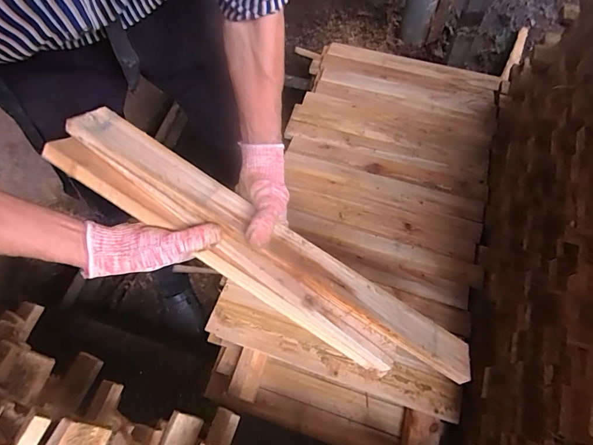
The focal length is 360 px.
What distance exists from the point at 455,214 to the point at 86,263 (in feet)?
2.438

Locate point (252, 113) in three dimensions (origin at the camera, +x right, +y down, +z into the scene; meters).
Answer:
(-0.054, -0.134, 0.448)

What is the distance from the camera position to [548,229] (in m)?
0.630

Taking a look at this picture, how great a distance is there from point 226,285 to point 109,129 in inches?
16.36

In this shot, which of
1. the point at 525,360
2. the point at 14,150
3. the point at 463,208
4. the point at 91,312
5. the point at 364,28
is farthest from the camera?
the point at 364,28

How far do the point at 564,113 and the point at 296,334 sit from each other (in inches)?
25.40

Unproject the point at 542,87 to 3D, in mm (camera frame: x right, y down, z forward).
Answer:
(547, -299, 808)

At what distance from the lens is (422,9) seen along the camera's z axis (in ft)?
4.133

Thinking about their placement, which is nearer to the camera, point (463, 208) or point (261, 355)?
point (261, 355)

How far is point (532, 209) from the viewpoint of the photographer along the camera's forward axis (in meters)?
0.687

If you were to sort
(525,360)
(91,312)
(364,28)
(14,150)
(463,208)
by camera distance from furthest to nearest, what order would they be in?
(364,28), (14,150), (91,312), (463,208), (525,360)

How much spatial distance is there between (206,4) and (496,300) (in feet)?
2.355

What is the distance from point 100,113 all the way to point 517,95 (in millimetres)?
967

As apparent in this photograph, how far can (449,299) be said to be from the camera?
74.6 centimetres

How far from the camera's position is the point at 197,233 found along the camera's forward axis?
416 millimetres

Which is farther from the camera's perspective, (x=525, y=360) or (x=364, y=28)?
(x=364, y=28)

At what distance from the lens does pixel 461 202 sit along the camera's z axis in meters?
0.850

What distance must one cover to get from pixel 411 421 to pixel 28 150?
1.415 meters

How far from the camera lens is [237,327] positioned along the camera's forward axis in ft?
2.367

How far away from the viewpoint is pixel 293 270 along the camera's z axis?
1.434 feet

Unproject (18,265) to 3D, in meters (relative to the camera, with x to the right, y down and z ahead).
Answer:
(-0.825, 0.128, 1.078)

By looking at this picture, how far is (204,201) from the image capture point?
43.4 centimetres
